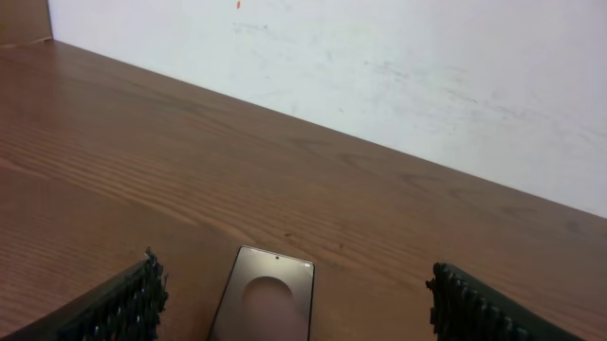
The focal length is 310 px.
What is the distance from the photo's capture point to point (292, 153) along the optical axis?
49.5 centimetres

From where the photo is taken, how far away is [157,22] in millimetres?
563

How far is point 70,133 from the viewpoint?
0.379m

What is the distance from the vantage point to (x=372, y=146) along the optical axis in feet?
2.006

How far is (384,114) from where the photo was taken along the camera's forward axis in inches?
23.58

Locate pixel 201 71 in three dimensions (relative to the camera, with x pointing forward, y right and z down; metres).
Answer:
(0.598, -0.203, -0.194)

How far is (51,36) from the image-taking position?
23.31 inches

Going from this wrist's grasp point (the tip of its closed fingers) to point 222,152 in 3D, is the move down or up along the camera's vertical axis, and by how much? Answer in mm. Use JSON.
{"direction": "up", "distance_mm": 59}

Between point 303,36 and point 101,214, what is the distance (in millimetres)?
425

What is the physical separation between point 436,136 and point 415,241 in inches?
11.36

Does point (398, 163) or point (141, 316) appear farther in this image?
point (398, 163)

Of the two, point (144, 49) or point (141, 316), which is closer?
point (141, 316)

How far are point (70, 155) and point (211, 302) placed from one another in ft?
0.806

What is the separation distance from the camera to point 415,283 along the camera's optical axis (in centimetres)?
33.7

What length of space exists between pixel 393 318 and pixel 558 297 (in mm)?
255

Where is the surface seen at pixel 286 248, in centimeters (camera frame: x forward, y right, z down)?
(32.7, -2.0, 8.3)

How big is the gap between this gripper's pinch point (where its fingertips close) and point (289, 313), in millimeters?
185

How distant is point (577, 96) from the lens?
0.543 m

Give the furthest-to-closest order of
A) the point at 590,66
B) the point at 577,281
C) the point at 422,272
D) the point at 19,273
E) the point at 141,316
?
the point at 590,66 > the point at 577,281 > the point at 422,272 > the point at 19,273 > the point at 141,316

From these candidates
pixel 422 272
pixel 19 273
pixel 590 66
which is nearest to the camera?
pixel 19 273

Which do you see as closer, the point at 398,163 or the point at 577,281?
the point at 577,281

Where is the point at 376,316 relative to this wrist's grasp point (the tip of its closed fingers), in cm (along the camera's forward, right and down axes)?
(19.3, 6.7, 10.4)

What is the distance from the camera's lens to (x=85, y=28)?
22.92 inches

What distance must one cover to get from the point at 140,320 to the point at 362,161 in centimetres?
48.7

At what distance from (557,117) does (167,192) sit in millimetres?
671

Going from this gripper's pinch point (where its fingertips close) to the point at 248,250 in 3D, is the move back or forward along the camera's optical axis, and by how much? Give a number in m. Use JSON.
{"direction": "forward", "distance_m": 0.202}

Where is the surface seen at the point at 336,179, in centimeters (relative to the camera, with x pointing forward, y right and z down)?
(47.0, 4.6, 1.3)
